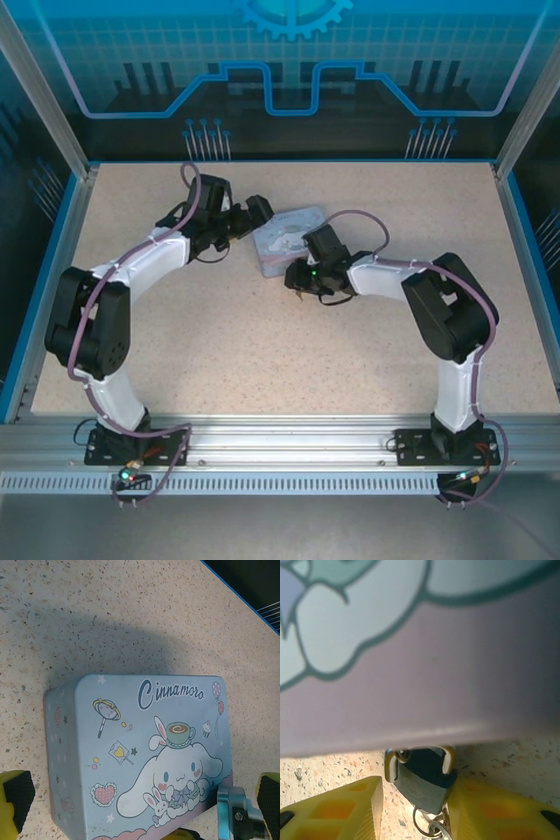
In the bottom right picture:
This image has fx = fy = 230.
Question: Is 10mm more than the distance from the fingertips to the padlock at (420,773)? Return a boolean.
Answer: false

